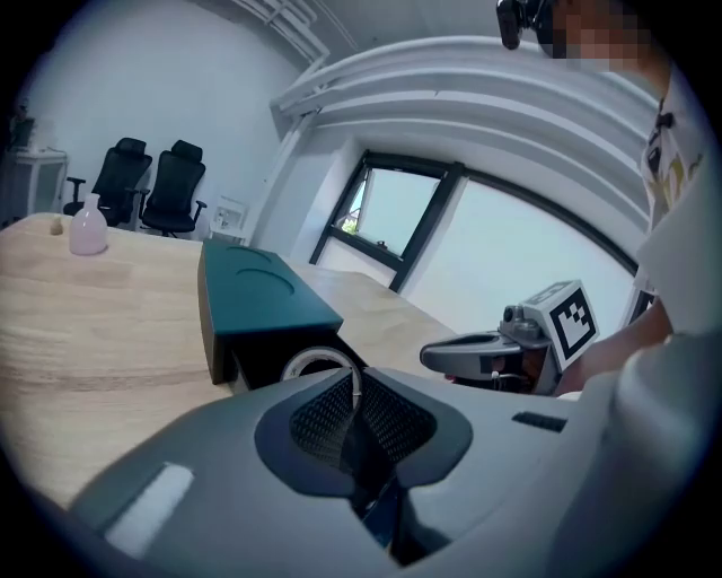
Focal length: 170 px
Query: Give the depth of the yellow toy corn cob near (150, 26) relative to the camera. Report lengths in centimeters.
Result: This image doesn't seem to have a yellow toy corn cob in it.
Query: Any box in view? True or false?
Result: True.
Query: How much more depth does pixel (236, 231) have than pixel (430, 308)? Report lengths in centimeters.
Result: 46.4cm.
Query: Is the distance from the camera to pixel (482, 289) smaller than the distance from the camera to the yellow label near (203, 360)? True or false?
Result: The camera can't see the yellow label from here.
